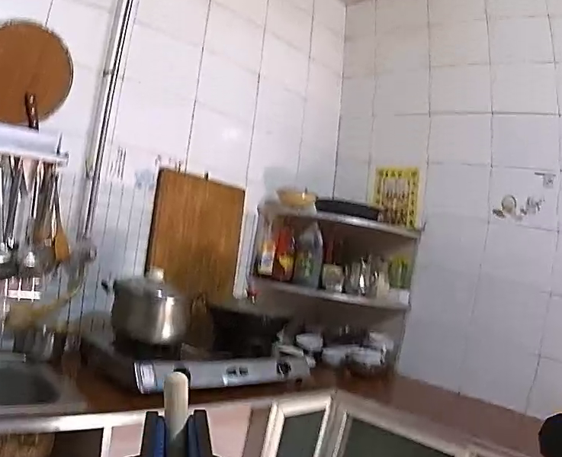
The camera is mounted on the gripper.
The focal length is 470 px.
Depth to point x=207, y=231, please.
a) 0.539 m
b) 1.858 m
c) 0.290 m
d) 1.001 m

b) 1.858 m

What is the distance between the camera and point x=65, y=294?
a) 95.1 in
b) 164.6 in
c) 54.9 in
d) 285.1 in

c) 54.9 in

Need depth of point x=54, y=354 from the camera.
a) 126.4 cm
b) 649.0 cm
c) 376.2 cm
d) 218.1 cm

a) 126.4 cm

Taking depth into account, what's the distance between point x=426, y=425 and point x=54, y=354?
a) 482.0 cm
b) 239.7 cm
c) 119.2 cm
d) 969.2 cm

c) 119.2 cm

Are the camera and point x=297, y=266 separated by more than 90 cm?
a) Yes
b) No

a) Yes

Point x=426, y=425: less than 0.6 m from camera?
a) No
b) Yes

a) No

